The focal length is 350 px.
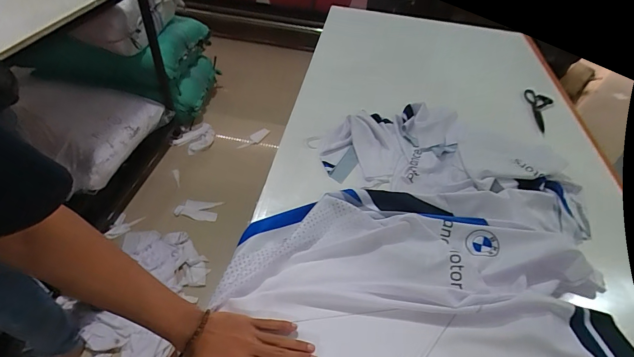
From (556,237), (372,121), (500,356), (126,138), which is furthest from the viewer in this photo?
(126,138)

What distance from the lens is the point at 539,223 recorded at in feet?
2.034

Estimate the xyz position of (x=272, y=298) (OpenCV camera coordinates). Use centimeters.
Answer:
(-6.7, 18.3, 53.1)

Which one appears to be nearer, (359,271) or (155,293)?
(155,293)

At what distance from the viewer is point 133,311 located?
1.401ft

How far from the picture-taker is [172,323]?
0.440 metres

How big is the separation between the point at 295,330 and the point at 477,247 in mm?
346

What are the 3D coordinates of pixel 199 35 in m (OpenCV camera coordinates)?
(-0.756, -0.922, 2.239)

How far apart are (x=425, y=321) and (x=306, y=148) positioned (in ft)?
1.426

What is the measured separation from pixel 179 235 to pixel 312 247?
108.7cm

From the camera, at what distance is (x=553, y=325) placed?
522 mm

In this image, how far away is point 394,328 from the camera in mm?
518

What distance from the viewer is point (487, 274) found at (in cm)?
57.4

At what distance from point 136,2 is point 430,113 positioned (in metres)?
1.572

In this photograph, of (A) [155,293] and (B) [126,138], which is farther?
(B) [126,138]

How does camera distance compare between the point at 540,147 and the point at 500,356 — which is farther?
the point at 540,147

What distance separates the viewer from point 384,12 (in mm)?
1504

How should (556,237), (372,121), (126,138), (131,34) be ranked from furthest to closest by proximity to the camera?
1. (131,34)
2. (126,138)
3. (372,121)
4. (556,237)

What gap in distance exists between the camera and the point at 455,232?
626 mm

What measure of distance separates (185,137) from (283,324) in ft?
5.703

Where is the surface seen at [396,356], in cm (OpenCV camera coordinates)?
(11.4, 25.3, 49.5)

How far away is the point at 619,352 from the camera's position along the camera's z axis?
517mm

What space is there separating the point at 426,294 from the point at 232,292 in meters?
0.300
